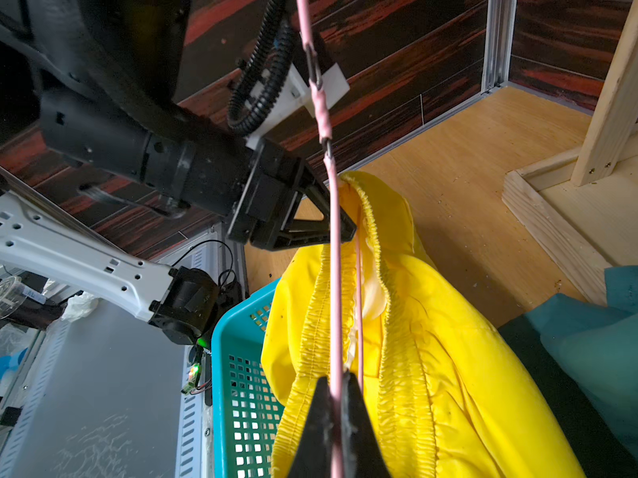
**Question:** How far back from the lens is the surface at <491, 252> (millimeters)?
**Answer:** About 392 millimeters.

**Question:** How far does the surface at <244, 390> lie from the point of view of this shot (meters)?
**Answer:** Looks like 0.335 meters.

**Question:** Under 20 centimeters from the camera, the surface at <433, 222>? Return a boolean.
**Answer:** False

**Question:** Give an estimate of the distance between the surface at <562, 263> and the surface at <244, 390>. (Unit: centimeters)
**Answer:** My estimate is 43.4 centimeters.

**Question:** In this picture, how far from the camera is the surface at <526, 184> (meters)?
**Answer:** It's roughly 0.378 meters from the lens.

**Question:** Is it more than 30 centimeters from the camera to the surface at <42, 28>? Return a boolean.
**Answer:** False

